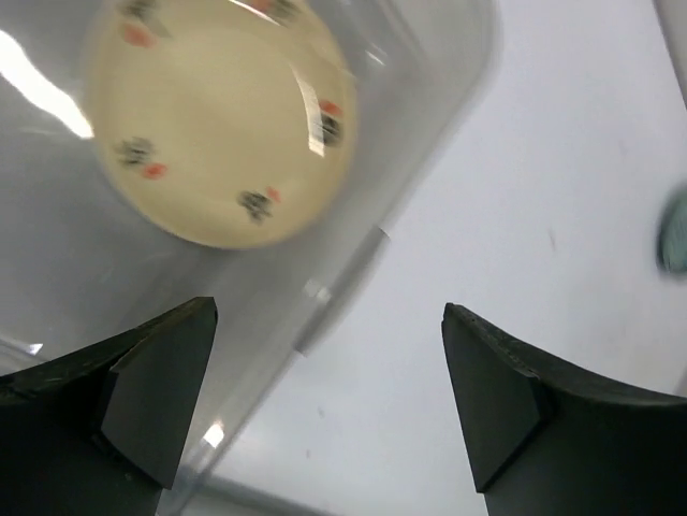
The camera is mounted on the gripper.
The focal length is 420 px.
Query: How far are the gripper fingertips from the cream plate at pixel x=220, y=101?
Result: That's about 14.9 centimetres.
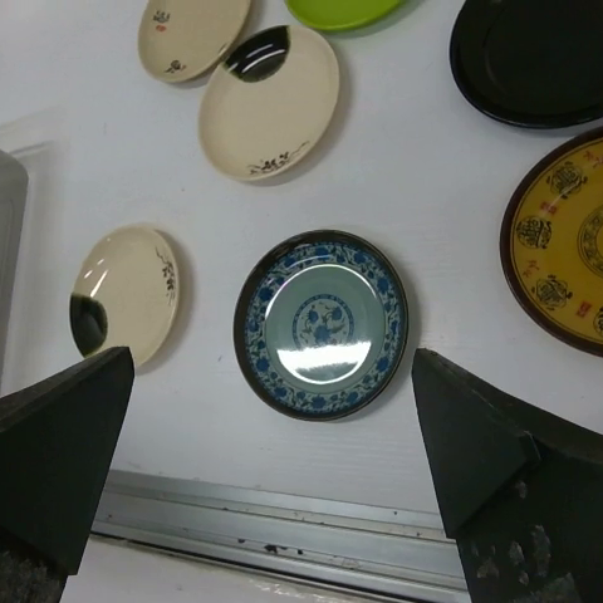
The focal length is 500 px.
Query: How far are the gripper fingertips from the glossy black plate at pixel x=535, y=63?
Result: That's about 32.8 centimetres.
